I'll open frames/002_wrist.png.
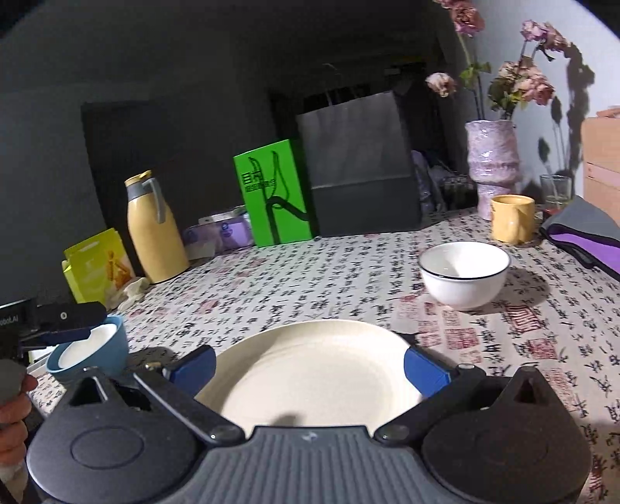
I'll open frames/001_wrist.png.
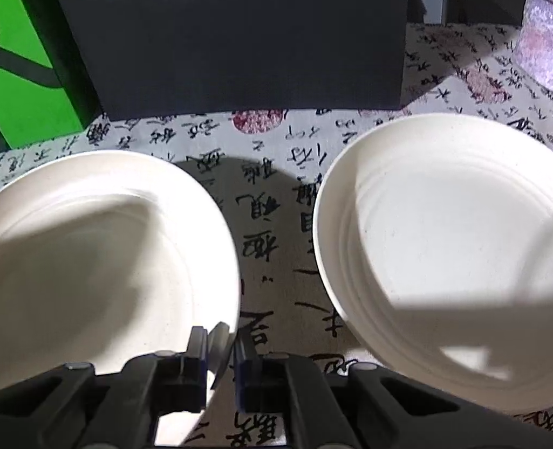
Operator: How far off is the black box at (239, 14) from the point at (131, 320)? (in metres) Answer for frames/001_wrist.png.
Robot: Approximately 0.22 metres.
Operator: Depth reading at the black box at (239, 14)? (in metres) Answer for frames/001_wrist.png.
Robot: Approximately 0.26 metres.
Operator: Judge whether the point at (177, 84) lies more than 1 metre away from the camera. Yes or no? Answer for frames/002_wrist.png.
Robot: Yes.
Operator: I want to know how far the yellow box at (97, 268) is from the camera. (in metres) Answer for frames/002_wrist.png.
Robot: Approximately 0.63 metres.
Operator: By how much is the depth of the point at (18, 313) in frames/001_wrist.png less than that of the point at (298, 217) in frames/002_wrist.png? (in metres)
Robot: 0.58 metres.
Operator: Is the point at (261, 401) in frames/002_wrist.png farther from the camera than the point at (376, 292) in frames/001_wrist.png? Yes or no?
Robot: Yes.
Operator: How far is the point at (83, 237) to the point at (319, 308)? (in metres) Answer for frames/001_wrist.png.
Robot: Approximately 0.14 metres.
